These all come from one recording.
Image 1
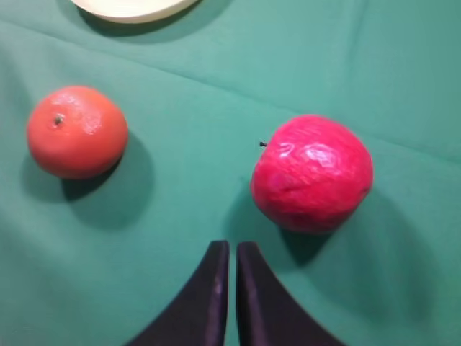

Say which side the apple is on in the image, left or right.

right

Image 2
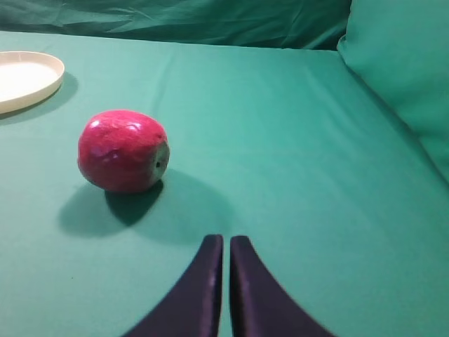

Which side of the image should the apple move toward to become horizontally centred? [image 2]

right

